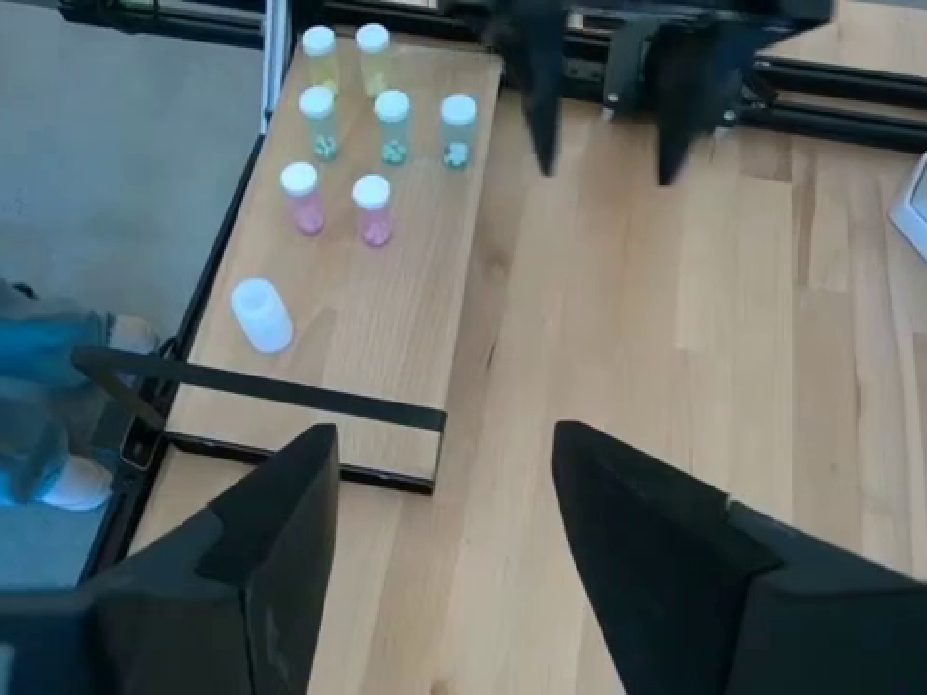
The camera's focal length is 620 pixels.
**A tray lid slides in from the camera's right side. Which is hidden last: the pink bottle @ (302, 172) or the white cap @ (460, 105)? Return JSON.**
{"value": "the pink bottle"}

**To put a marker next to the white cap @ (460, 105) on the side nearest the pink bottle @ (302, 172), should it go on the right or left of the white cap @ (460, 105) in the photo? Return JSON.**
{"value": "left"}

